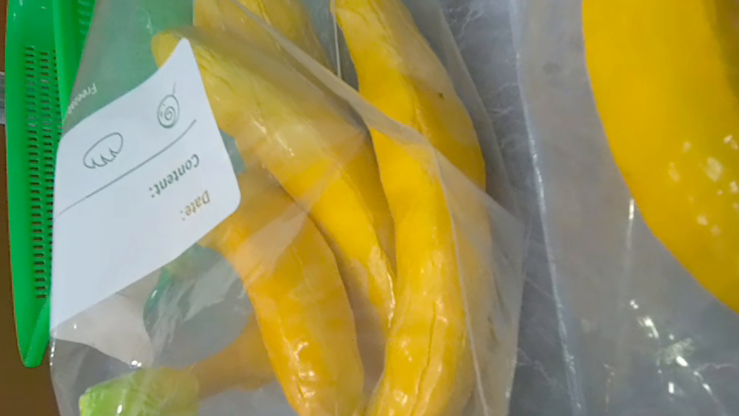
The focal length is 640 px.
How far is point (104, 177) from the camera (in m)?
0.210
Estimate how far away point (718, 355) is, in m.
0.160
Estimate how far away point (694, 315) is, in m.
0.165
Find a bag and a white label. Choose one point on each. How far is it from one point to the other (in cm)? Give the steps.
Bag: pixel (284, 374), depth ≈ 19.4 cm
White label: pixel (146, 180), depth ≈ 20.3 cm
Difference across the image ≈ 7.2 cm
Depth difference = 20.3 - 19.4 = 0.9 cm
Distance = sqrt(difference across the image^2 + depth difference^2) = sqrt(7.2^2 + 0.9^2) = 7.3 cm
